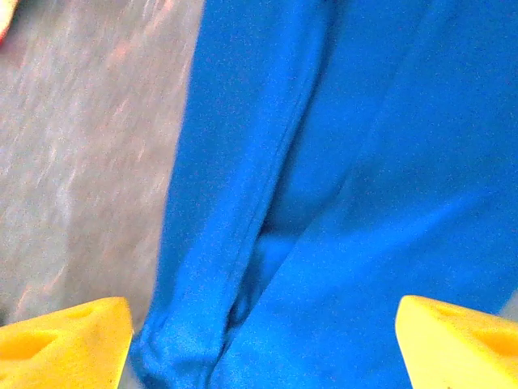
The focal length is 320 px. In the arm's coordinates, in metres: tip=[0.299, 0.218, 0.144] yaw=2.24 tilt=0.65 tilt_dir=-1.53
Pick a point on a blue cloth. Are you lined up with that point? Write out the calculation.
Blue cloth: pixel (344, 181)
Where the gripper would land if it went straight down: (364, 234)
Error right in the image ≈ -0.014 m
Error up in the image ≈ 0.031 m
Image right, in the arm's axes = (cos(yaw), sin(yaw)) = (cos(2.24), sin(2.24)) = (-0.620, 0.784)
Image up, in the arm's axes = (-sin(yaw), cos(yaw)) = (-0.784, -0.620)
Move = error right × image right + error up × image up = -0.014 × (-0.620, 0.784) + 0.031 × (-0.784, -0.620) = (-0.016, -0.030) m
Target = tip + move = (0.299, 0.218) + (-0.016, -0.030) = (0.283, 0.188) m
Length of the move = √((-0.016)² + (-0.030)²) = 0.034 m
Lined up (within 0.02 m)? 0.034 ≥ 0.02, so no
